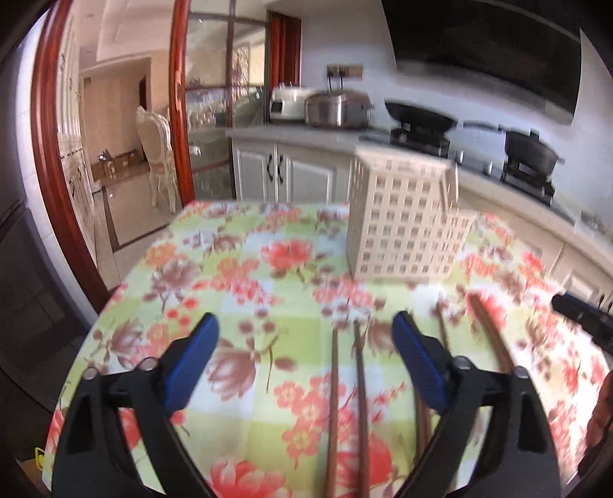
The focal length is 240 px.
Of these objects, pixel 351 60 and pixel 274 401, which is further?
pixel 351 60

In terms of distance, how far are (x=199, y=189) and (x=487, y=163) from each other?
4.748ft

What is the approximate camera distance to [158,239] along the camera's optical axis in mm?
363

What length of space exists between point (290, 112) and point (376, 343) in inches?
49.55

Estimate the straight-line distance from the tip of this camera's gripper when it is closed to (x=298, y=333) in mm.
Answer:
109

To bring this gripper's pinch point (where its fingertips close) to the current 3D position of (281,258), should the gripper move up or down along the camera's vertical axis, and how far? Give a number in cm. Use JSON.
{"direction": "up", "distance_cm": 2.5}

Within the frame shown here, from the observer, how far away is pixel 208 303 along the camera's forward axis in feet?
0.84

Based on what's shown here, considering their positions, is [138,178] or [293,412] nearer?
[293,412]

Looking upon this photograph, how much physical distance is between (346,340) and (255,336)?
91mm

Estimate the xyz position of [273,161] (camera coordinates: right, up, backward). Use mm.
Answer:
(-144, 406, -1003)

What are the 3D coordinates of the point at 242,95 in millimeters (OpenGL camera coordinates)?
(-405, 1008, -1247)

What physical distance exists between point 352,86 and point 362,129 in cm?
35.9

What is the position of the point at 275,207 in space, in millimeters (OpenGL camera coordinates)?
(-61, 89, -466)

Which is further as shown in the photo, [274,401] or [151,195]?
[151,195]

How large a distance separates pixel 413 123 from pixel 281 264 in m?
0.76

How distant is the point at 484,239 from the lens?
401mm

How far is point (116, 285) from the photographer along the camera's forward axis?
1215 millimetres

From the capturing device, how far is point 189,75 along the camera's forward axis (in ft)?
3.00

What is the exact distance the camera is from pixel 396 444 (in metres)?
0.13

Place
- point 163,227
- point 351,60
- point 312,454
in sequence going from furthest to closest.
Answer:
point 163,227 > point 351,60 > point 312,454

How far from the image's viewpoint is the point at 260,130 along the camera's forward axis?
1.04m

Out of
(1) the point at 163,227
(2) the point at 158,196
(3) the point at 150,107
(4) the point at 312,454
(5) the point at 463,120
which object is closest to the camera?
(4) the point at 312,454

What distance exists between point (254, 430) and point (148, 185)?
12.254ft

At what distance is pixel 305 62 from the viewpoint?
1.22 m

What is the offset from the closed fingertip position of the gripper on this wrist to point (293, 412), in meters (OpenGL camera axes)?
(-0.009, -0.095, -0.030)

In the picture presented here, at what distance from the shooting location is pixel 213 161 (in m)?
1.32

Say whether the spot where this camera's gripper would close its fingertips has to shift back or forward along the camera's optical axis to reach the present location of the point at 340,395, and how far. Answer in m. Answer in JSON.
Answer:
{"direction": "forward", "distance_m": 0.043}
